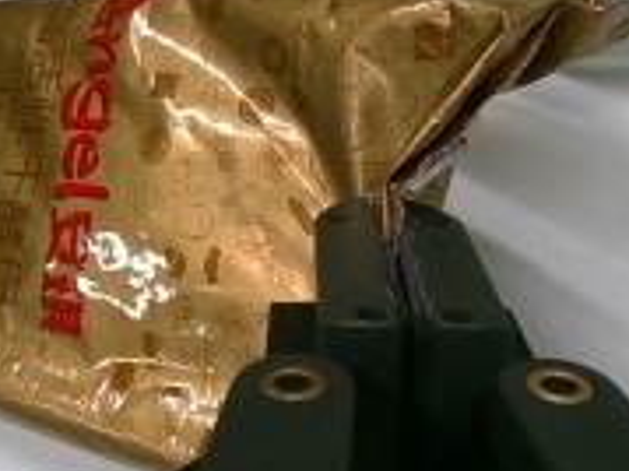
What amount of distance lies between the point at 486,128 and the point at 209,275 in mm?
74

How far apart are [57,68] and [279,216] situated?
2.13 inches

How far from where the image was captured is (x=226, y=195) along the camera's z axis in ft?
0.382

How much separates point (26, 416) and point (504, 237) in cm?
9.1

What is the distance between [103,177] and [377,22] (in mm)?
53

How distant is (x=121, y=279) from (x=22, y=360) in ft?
0.078

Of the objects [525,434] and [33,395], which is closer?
[525,434]

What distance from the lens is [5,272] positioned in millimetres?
135

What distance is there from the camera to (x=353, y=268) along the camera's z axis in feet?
0.293

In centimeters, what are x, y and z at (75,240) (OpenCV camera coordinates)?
(-4.0, 0.1, 12.7)

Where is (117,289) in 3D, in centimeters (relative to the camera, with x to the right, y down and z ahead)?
(-3.1, 0.9, 12.1)

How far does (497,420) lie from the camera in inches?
2.86

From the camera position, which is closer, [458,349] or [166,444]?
[458,349]

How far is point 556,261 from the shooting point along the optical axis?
0.458ft

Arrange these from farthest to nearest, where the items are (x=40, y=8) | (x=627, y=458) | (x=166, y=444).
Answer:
(x=40, y=8) → (x=166, y=444) → (x=627, y=458)

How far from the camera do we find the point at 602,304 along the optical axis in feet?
0.438

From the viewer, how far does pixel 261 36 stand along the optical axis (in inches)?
4.57

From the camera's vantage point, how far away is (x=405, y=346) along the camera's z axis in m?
0.083

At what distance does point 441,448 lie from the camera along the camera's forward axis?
0.081 m

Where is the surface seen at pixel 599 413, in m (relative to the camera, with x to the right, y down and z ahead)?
(0.026, 0.016, 0.069)

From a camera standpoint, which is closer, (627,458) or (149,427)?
(627,458)

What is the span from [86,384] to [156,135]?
41 mm

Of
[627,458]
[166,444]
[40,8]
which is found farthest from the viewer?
[40,8]
